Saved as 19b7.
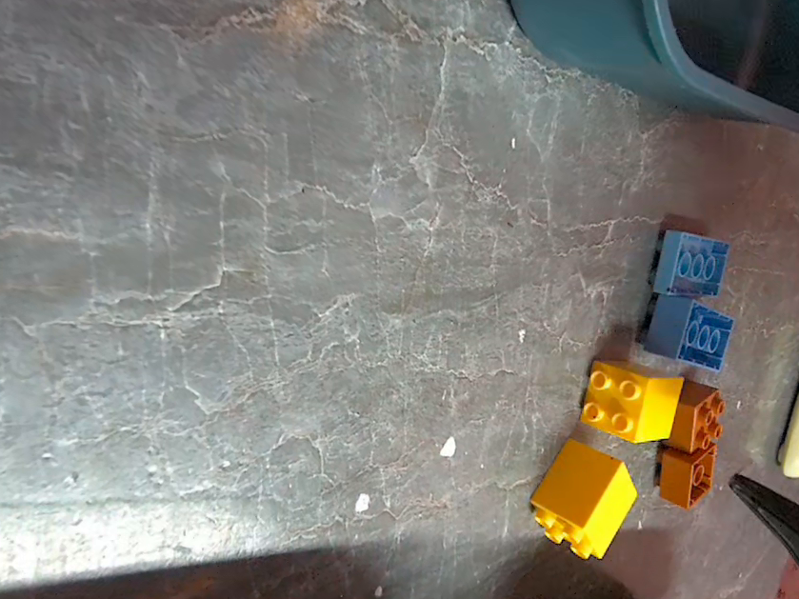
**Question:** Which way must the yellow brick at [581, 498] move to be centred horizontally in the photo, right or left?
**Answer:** Left.

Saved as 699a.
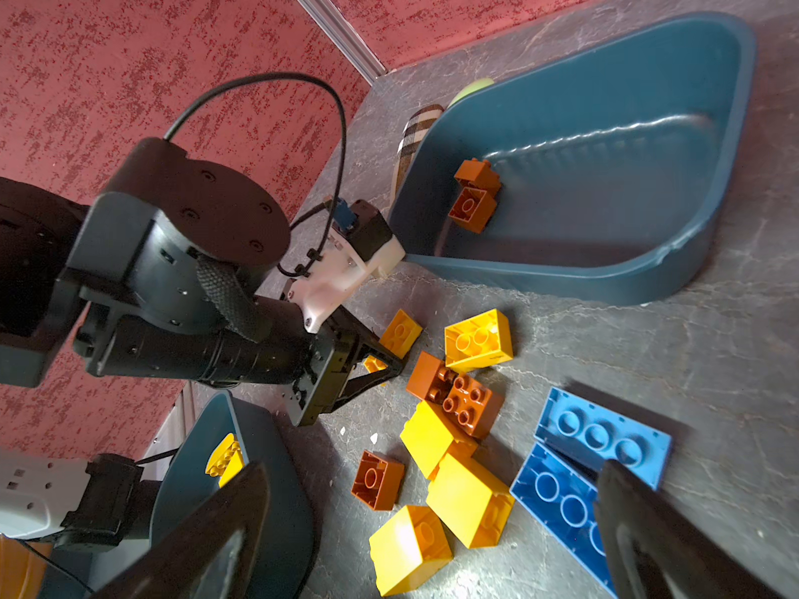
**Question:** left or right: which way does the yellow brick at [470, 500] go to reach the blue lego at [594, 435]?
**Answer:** Right.

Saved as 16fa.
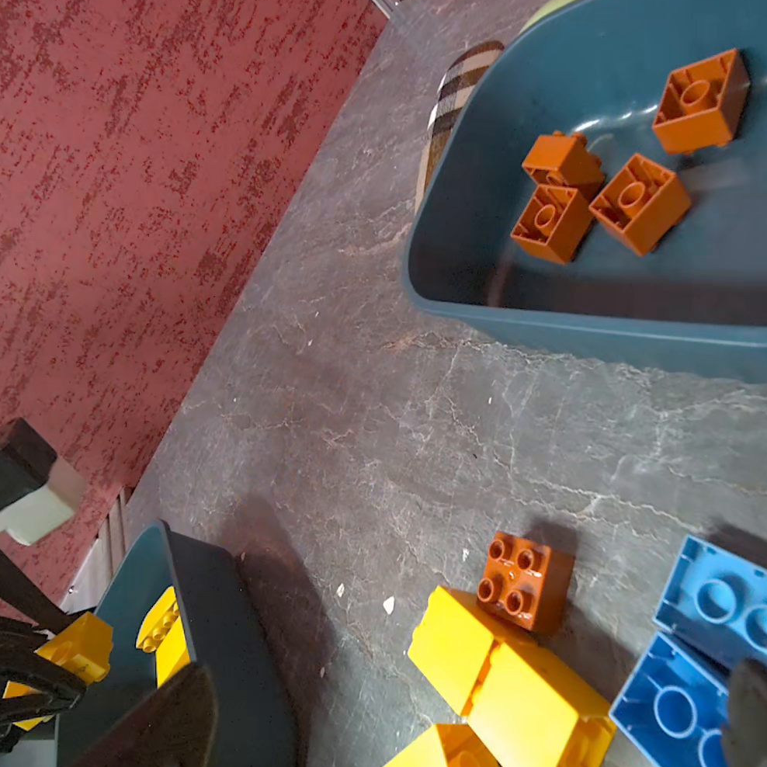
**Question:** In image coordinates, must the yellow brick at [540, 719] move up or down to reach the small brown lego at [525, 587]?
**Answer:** Up.

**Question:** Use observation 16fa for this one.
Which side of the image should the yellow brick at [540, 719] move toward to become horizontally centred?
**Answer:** Left.

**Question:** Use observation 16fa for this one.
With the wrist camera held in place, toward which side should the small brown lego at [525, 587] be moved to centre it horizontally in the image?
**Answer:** Left.

